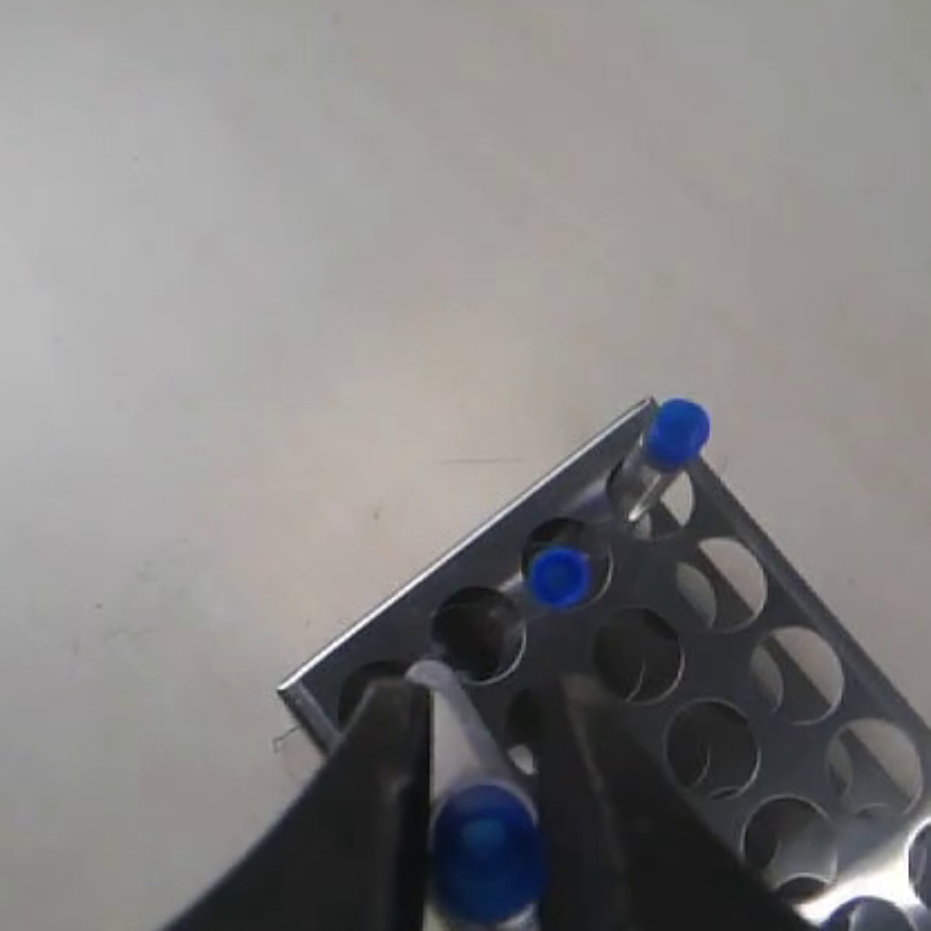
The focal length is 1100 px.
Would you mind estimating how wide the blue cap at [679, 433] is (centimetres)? 1.1
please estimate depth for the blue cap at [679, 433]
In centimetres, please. 22.1
